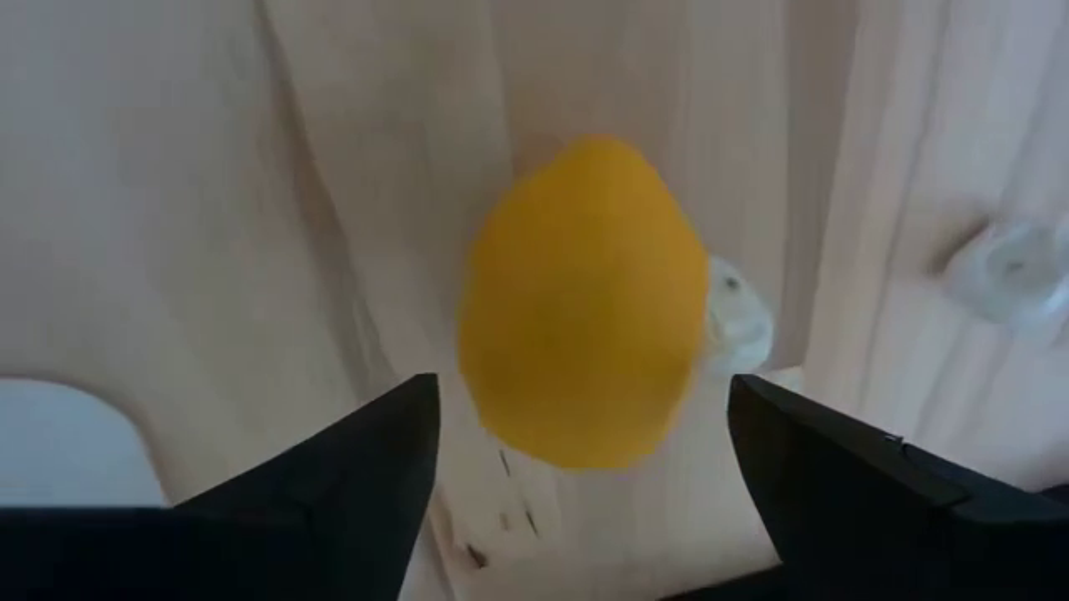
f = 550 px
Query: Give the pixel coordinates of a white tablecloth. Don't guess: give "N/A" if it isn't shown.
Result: N/A
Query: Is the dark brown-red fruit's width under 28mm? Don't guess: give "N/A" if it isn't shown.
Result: N/A
